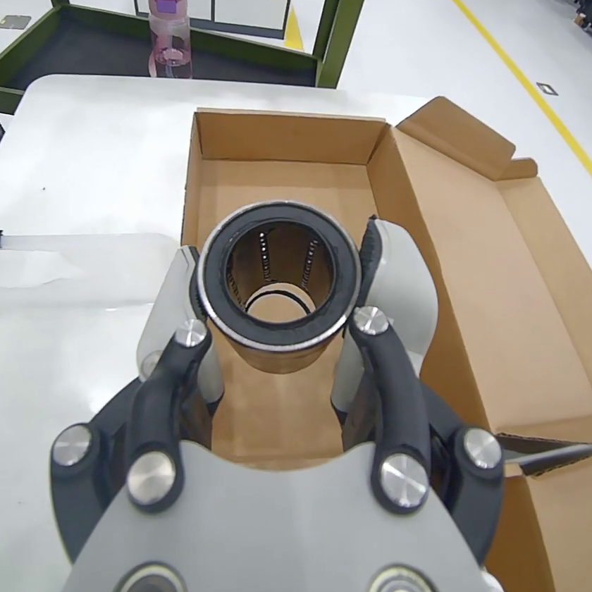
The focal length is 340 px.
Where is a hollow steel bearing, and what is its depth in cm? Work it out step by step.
Position in the image: (278, 333)
Opposite edges: (221, 222), (335, 336)
Size in pixels = √((335 − 221)² + (336 − 222)²) = 161 px
True size ≈ 5.2 cm
Distance = focal length × true size ÷ size in pixels = 340 × 5.2 ÷ 161 = 11.0 cm
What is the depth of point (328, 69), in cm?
49.2
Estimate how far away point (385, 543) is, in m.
0.050
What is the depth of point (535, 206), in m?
0.443
